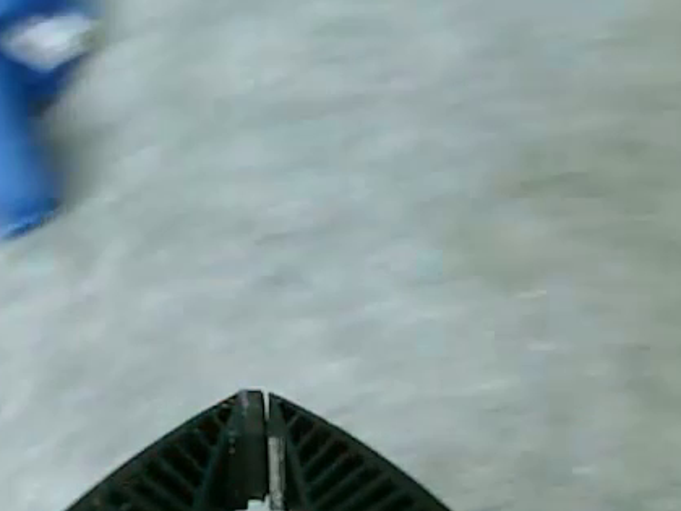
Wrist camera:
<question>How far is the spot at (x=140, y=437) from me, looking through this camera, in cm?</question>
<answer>22.9 centimeters</answer>
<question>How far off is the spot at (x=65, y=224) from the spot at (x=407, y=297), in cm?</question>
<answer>10.4 centimeters</answer>
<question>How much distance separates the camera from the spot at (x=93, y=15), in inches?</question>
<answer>7.9 inches</answer>
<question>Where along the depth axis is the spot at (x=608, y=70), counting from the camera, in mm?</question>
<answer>217 millimeters</answer>
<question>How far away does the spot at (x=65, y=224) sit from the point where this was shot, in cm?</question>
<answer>21.2 centimeters</answer>
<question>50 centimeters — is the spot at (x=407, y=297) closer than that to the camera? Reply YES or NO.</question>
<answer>YES</answer>
